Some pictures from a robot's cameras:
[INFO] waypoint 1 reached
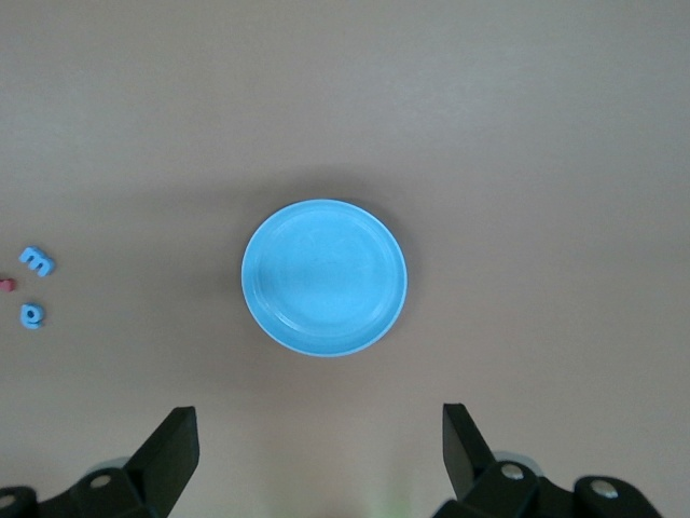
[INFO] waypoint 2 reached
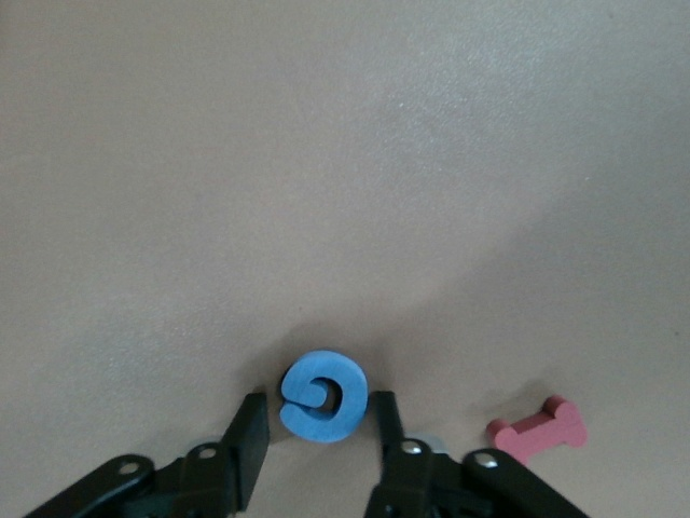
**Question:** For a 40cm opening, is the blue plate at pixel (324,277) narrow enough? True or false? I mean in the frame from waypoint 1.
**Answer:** True

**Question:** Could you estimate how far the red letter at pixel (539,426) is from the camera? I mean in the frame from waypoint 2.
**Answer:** Its depth is about 15.0cm.

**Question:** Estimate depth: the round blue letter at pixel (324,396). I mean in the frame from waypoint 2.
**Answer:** It's about 14.9cm away.

